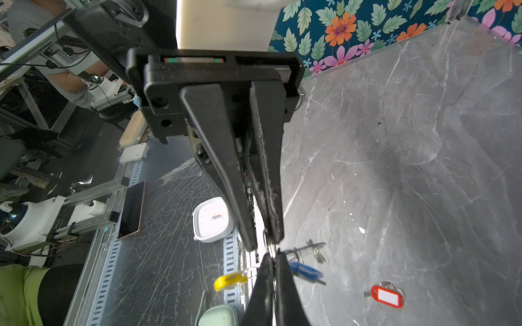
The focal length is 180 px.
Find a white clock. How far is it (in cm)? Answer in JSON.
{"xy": [213, 223], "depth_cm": 44.4}
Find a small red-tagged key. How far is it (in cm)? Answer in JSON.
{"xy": [385, 295], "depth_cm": 32.0}
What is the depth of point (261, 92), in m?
0.099
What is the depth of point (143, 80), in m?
0.092
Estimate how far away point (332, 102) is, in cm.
56.4
